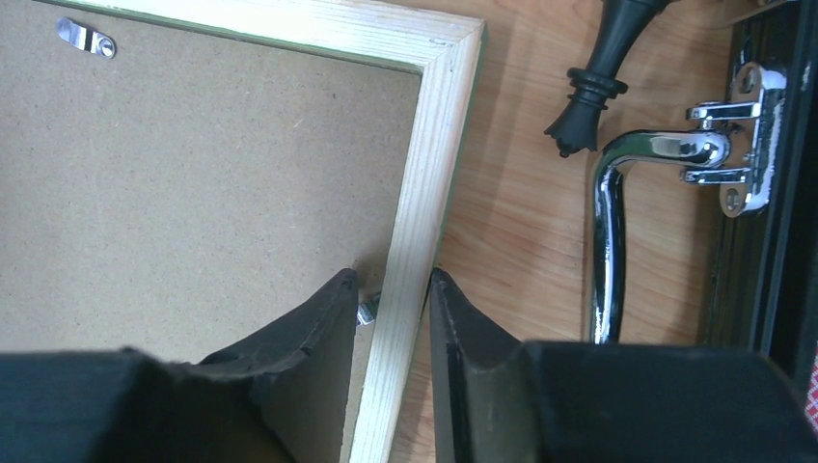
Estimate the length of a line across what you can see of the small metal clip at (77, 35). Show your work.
True span ≈ 2.3 cm
Opposite edges: (57, 26), (115, 52)
Span in the image = √((115 - 57)² + (52 - 26)²) = 64 px
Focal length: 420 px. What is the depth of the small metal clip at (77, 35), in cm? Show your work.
Depth = focal length · true span / span in the image = 420 · 2.3 / 64 = 15.1 cm
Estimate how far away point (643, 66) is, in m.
0.125
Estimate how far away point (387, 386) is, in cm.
16.1
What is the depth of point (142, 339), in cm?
17.9
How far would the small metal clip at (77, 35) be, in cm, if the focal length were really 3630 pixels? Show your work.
Depth = focal length · true span / span in the image = 3630 · 2.3 / 64 = 130.5 cm
